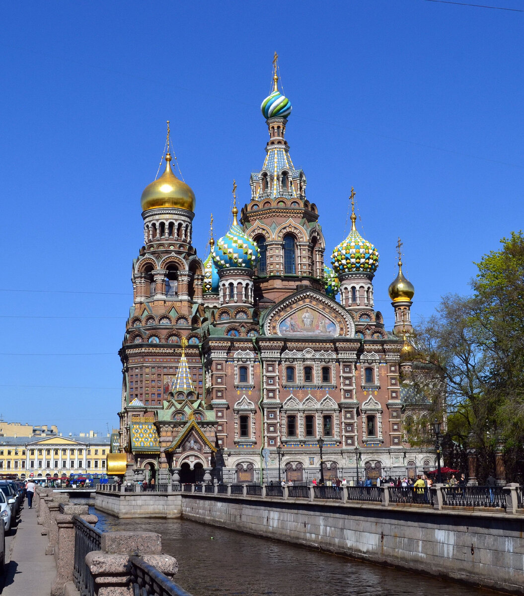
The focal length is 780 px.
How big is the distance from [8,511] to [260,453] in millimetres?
29160

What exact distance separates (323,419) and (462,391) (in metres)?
16.9

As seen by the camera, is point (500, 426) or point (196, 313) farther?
point (196, 313)

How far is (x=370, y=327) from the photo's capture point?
51.0 meters

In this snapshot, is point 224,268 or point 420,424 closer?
point 420,424

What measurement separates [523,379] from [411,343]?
399 inches

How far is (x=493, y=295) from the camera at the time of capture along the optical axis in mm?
31281

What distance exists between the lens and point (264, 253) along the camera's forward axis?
180 ft

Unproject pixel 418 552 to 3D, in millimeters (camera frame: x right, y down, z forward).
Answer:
(3926, 6374, 19656)

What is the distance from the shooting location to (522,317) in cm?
3011

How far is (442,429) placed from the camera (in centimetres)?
4291

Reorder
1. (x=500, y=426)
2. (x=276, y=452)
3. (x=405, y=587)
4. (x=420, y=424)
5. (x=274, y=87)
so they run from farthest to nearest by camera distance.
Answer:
1. (x=274, y=87)
2. (x=276, y=452)
3. (x=420, y=424)
4. (x=500, y=426)
5. (x=405, y=587)

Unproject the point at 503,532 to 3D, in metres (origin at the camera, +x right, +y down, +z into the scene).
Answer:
(5.06, 4.92, 16.44)

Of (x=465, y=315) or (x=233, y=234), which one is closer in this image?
(x=465, y=315)

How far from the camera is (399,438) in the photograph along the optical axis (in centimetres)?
4944

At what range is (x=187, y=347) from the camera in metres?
51.3

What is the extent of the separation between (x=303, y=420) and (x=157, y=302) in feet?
43.2

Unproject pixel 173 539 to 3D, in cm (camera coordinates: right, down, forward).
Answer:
(-335, 910, 2956)

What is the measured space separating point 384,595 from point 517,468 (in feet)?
59.2

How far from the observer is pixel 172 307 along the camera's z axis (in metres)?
52.8

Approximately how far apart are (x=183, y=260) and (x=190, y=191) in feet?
17.9

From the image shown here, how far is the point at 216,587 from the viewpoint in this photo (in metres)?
18.7

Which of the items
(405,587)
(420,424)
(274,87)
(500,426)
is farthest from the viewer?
(274,87)
